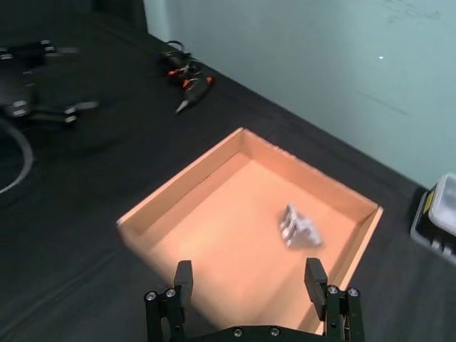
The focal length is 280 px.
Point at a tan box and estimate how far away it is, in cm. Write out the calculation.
Position in the image: (212, 216)
Endpoints: (199, 310), (290, 154)
Apparent size = √((290 - 199)² + (310 - 154)²) = 181 px
True size ≈ 20.8 cm
Distance from the camera = focal length × true size / apparent size = 280 × 20.8 / 181 = 32.2 cm
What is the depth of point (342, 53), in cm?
64.9
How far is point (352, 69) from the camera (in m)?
0.651
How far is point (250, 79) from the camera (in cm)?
88.0
